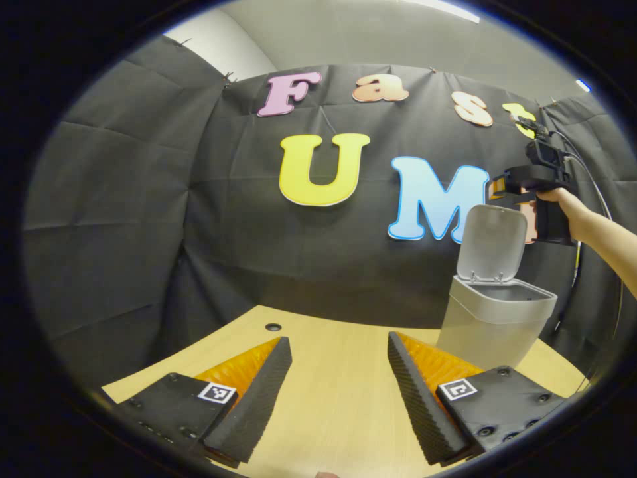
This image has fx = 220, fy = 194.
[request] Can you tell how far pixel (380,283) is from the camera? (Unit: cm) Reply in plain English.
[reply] Roughly 71.8 centimetres.
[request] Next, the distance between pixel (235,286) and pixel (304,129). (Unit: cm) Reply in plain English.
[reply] ~79.4 centimetres
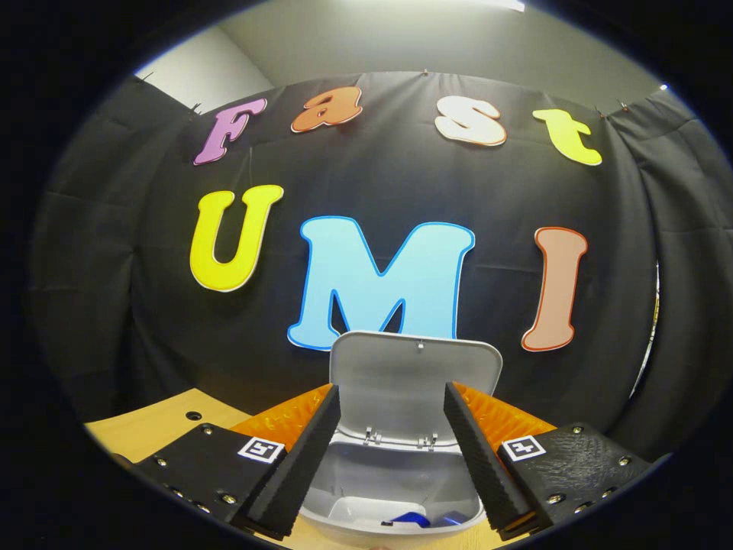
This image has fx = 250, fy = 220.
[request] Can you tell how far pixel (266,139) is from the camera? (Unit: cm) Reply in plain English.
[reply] Roughly 57.7 centimetres.
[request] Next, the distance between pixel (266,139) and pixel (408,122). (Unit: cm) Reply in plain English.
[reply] ~41.1 centimetres
